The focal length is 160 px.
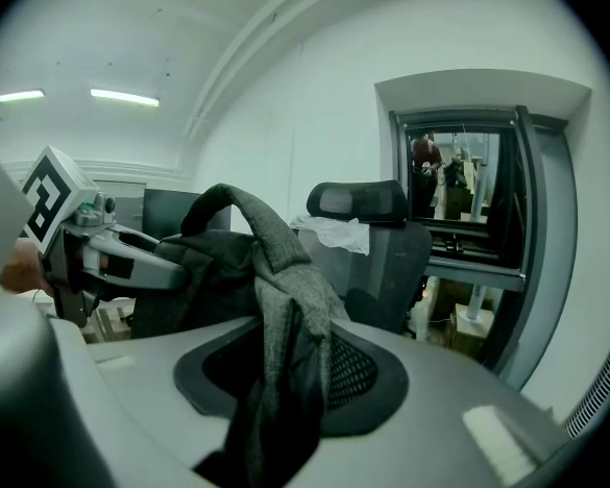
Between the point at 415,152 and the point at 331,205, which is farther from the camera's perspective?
the point at 415,152

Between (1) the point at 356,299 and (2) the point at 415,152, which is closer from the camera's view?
(1) the point at 356,299

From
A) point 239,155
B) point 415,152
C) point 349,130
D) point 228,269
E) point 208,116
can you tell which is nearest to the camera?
point 228,269

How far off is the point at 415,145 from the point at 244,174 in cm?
155.2

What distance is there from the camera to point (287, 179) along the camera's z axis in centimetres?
108.9

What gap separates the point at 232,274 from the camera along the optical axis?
12.1 centimetres

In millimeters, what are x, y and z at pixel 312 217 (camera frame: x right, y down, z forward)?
(32, -115, 677)

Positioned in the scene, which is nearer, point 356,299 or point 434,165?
point 356,299

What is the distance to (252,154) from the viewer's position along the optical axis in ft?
4.63

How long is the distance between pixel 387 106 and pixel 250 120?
1.45m

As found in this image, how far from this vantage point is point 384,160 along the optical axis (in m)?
0.70

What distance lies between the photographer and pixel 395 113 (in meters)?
0.80

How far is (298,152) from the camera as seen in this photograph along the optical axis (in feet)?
3.30

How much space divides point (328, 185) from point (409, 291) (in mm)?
527

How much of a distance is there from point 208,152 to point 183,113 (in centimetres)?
103.2

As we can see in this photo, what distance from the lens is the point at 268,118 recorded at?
48.80 inches

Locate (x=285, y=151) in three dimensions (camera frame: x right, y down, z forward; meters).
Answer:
(-0.145, -0.706, 1.096)

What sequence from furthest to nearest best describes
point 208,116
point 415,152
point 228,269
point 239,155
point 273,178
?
point 208,116
point 239,155
point 273,178
point 415,152
point 228,269

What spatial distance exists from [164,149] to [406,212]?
169.07 inches

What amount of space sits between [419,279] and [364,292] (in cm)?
20.4

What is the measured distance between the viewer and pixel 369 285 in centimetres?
57.4

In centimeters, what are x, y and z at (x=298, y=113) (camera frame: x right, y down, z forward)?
(-3.4, -98.9, 98.7)

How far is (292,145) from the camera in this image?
1.04 metres
